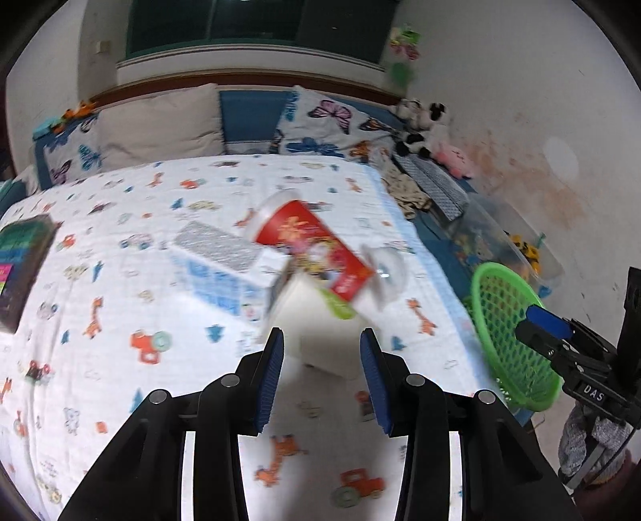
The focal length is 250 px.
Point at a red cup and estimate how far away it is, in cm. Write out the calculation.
Position in the image: (283, 223)
Opposite edges: (261, 206), (363, 285)
Size in pixels = sqrt((363 - 261)^2 + (285 - 206)^2) = 129 px
Actual size ≈ 11.9 cm
Depth = focal length * actual size / size in pixels = 250 * 11.9 / 129 = 23.1 cm
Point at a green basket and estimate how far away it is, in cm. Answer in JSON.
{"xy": [501, 297], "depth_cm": 39.7}
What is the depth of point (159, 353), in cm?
18.4
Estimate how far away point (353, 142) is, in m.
1.038
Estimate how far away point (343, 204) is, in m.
0.395
